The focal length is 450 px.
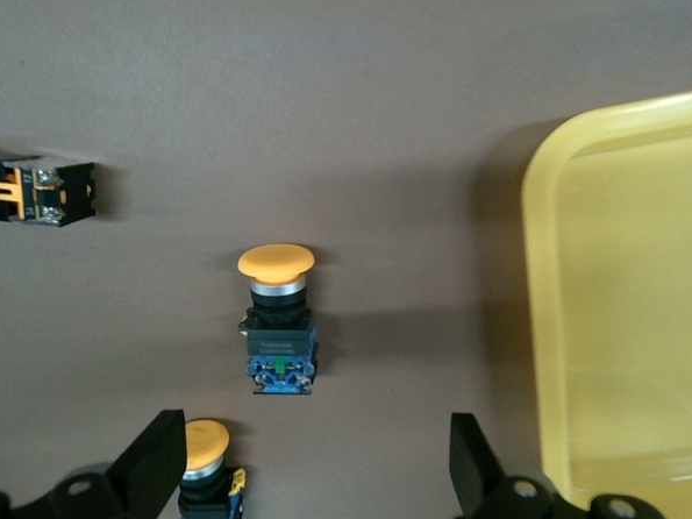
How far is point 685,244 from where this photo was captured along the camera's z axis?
0.243 metres

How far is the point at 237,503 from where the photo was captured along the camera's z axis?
0.939 ft

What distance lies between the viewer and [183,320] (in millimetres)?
268

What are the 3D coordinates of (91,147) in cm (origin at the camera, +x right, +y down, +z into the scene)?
(-13.6, -6.0, 24.0)

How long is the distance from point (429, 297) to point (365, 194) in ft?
0.227

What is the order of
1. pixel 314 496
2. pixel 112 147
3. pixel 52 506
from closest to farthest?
pixel 52 506, pixel 112 147, pixel 314 496

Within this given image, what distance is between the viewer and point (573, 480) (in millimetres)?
288

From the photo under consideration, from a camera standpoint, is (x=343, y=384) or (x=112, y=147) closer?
(x=112, y=147)

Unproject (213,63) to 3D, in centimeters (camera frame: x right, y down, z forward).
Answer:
(-6.7, -9.9, 22.7)

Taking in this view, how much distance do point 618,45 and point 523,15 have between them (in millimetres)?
49

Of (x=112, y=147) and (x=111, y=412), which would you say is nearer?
(x=112, y=147)

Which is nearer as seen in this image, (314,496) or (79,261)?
(79,261)

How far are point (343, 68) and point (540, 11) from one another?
9.9 centimetres

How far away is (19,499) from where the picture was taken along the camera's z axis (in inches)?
12.14

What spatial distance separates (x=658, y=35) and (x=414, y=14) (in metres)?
0.120

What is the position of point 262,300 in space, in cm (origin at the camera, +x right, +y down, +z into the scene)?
(-4.3, 2.1, 23.0)

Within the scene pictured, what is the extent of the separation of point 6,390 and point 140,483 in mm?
233

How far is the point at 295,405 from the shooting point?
282mm

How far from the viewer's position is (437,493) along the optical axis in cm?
29.6

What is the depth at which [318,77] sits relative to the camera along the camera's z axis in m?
0.227

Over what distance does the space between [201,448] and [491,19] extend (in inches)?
10.98

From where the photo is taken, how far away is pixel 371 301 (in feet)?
0.854

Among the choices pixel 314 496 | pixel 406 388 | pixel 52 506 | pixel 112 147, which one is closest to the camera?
pixel 52 506
